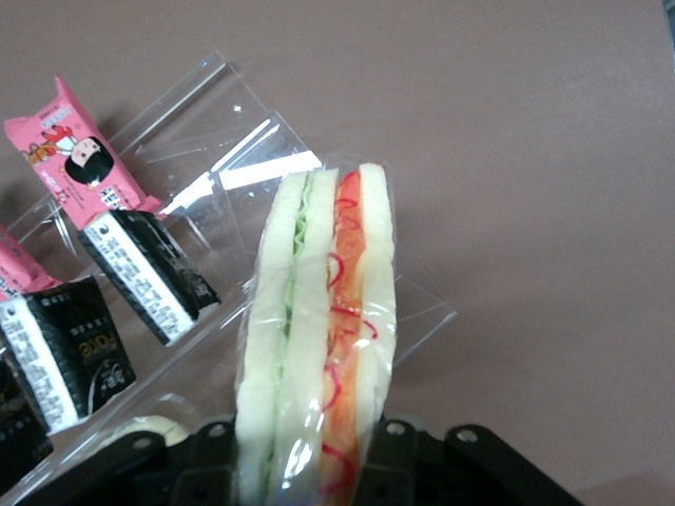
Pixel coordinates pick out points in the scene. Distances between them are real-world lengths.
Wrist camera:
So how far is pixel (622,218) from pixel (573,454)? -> Roughly 21.8 cm in a straight line.
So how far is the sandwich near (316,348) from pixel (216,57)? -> Roughly 31.2 cm in a straight line.
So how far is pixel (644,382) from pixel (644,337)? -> Roughly 4.1 cm in a straight line.
